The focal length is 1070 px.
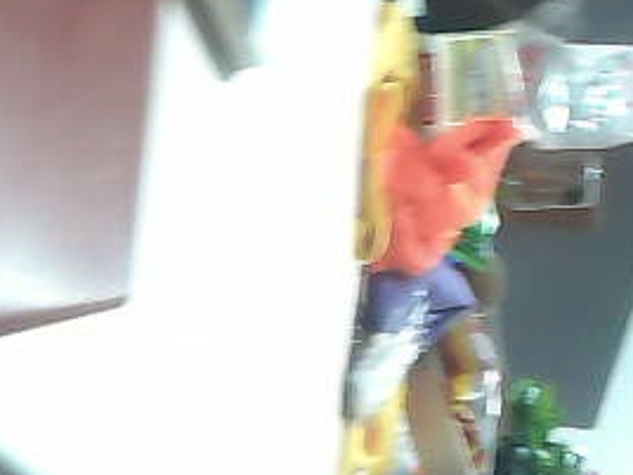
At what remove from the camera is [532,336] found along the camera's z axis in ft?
6.404

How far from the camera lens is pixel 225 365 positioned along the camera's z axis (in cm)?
58.0

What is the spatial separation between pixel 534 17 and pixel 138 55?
2.928 feet

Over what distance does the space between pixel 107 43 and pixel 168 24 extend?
12.5cm

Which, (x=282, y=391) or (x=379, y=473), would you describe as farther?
(x=379, y=473)

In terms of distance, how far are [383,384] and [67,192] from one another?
798mm

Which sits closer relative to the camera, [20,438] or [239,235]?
[20,438]

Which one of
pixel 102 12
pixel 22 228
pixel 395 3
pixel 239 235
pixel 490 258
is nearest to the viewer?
pixel 22 228

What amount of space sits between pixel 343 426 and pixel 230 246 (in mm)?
523

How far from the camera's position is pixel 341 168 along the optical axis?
2.943 feet

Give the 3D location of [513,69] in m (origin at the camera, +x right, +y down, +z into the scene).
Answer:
(0.195, -0.168, 1.098)

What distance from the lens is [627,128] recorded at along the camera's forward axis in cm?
121.0

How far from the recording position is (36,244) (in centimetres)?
27.7

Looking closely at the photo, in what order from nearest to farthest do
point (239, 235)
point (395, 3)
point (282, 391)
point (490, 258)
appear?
point (239, 235) < point (282, 391) < point (395, 3) < point (490, 258)

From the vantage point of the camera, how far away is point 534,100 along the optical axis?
114.3 cm

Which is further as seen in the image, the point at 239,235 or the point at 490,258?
the point at 490,258

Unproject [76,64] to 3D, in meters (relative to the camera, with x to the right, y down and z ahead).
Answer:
(-0.066, -0.047, 0.288)

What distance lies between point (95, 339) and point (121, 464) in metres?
0.071

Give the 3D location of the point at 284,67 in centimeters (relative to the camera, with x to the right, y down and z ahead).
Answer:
(-1.9, -10.4, 65.3)

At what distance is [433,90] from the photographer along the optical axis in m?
1.075

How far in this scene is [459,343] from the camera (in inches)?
46.49

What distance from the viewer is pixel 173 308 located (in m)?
0.481

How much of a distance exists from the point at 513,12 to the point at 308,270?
498 mm
